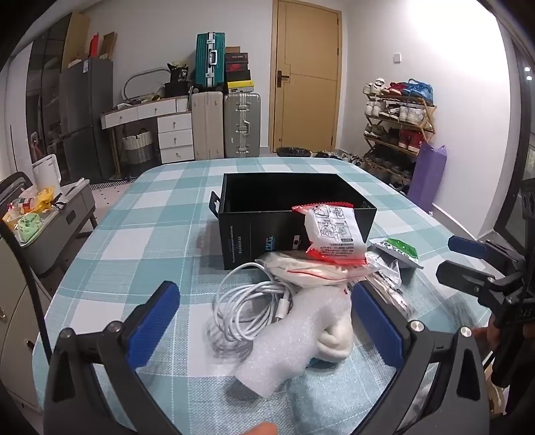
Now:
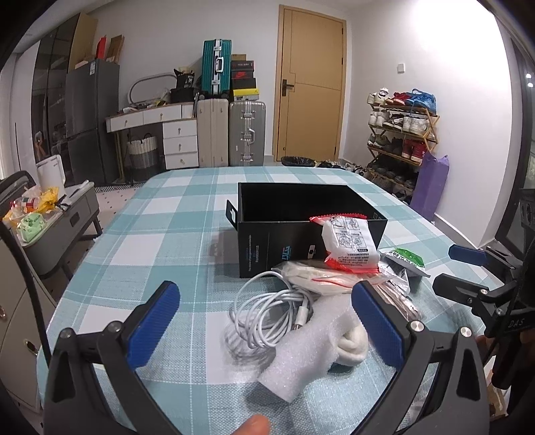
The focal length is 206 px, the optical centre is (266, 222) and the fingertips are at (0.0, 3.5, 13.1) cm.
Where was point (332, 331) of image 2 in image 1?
[310, 325]
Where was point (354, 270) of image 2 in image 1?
[338, 261]
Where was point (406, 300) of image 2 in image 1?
[395, 294]
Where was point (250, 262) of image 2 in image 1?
[234, 254]
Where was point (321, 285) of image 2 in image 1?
[300, 277]
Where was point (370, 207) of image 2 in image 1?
[360, 196]
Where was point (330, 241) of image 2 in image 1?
[312, 231]
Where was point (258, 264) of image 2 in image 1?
[242, 255]
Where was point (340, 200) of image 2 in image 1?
[330, 189]
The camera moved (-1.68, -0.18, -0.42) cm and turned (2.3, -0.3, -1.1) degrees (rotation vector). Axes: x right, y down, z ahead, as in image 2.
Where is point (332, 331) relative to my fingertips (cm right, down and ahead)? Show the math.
Match in image 1: (310, 325)
Lens distortion: too large to triangulate
Depth ≈ 12.4 cm
Right of the camera ≈ 4.6 cm
Down from the camera ≈ 7.6 cm
Offset = (right, down, depth) - fingertips = (4.6, 7.6, 12.4) - (0.0, 3.5, 13.1) = (4.6, 4.1, -0.7) cm
Would closing now pinch that exact spot? no
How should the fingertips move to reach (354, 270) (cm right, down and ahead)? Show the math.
Match in image 1: (338, 261)
Lens distortion: too large to triangulate
Depth ≈ 16.6 cm
Right of the camera ≈ 7.7 cm
Down from the camera ≈ 4.3 cm
Offset = (right, down, depth) - fingertips = (7.7, 4.3, 16.6) - (0.0, 3.5, 13.1) = (7.7, 0.8, 3.5) cm
Would closing now pinch that exact spot? no
